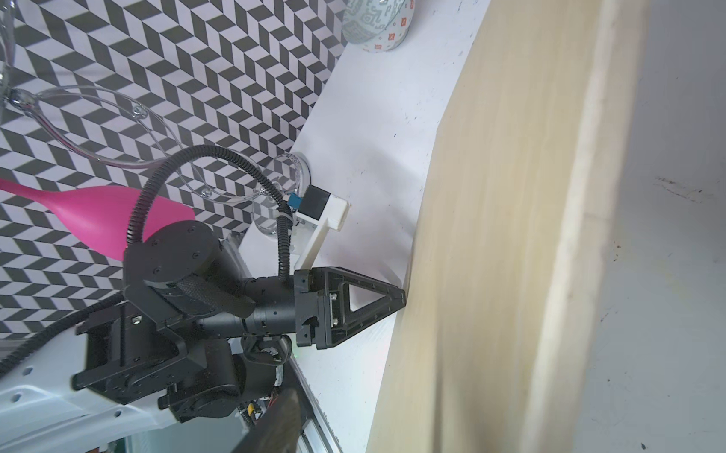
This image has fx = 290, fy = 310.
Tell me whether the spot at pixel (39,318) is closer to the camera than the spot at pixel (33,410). no
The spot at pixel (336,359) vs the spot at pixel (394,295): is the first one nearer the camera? no
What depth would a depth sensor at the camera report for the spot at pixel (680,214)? 22.0 cm
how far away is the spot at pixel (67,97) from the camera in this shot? 37.7 cm
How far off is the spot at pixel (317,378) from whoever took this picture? 38.3 cm
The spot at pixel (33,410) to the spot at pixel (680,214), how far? 52.7 cm
